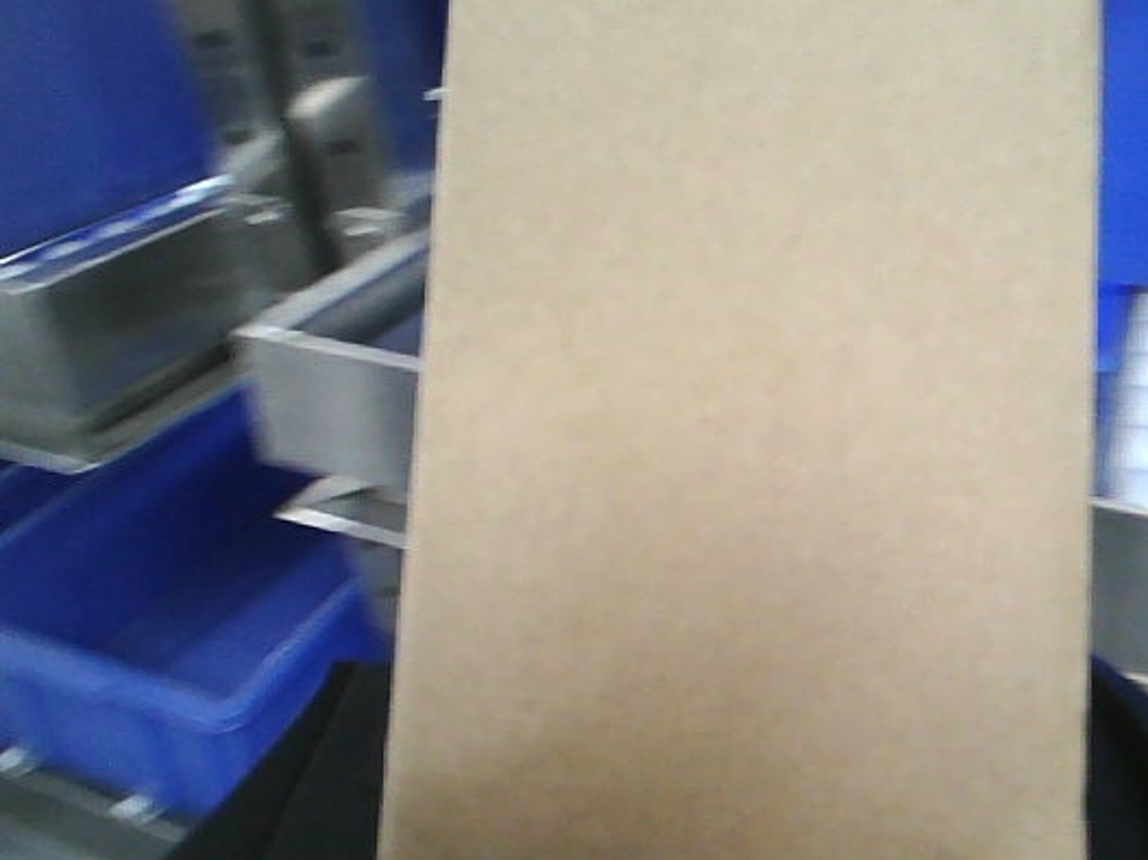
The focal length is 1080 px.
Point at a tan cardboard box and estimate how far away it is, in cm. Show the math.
Position in the image: (737, 708)
Edge pixels: (419, 464), (1085, 476)
Apparent span = sqrt((1085 - 419)^2 + (476 - 464)^2) = 666 px
Actual span ≈ 5.1 cm
Distance = focal length * actual span / apparent span = 1080 * 5.1 / 666 = 8.3 cm
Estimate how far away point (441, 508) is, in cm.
8.2
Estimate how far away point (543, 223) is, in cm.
8.3
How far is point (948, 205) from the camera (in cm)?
8.1
